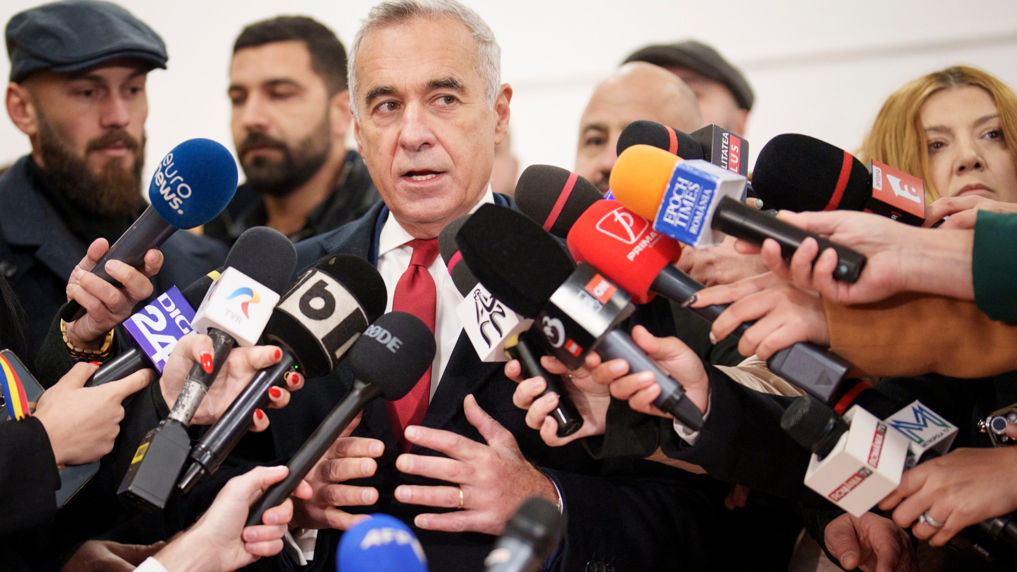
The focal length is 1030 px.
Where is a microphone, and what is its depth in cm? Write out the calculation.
Pixel: (658, 275)
Edge pixels: (577, 220), (839, 387)
Size in pixels = √((839 - 577)² + (387 - 220)²) = 311 px
Physical size ≈ 24.2 cm
Depth = focal length · physical size / size in pixels = 1030 · 24.2 / 311 = 80.1 cm
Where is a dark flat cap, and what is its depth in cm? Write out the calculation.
Pixel: (699, 65)
Edge pixels: (647, 46), (755, 96)
Size in pixels = √((755 - 647)² + (96 - 46)²) = 119 px
Physical size ≈ 20.1 cm
Depth = focal length · physical size / size in pixels = 1030 · 20.1 / 119 = 174.0 cm
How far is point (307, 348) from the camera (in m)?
0.828
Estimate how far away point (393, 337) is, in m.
0.841
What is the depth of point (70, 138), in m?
1.478
